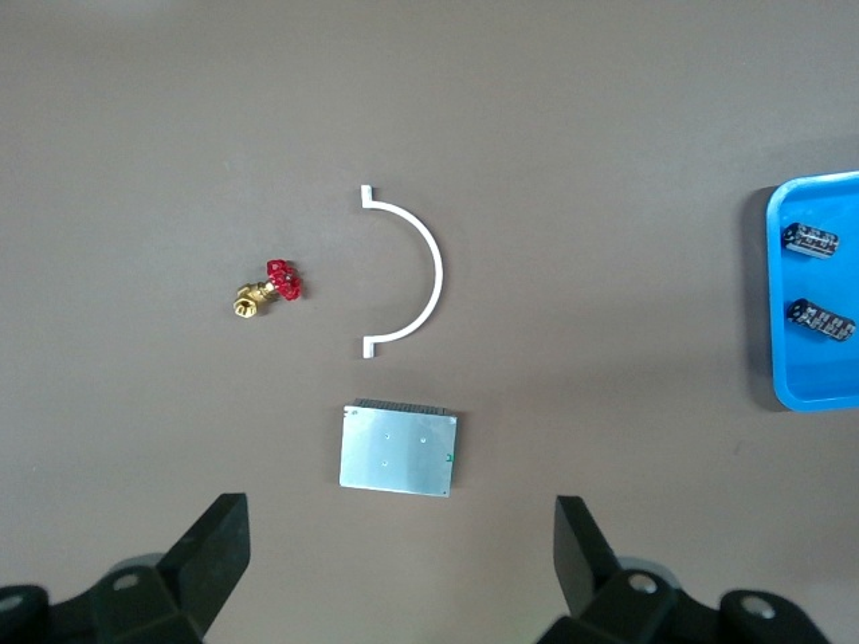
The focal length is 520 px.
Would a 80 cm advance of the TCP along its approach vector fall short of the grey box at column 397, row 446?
No

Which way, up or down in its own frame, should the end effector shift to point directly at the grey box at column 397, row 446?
down

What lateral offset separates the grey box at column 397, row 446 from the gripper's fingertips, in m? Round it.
0.03 left

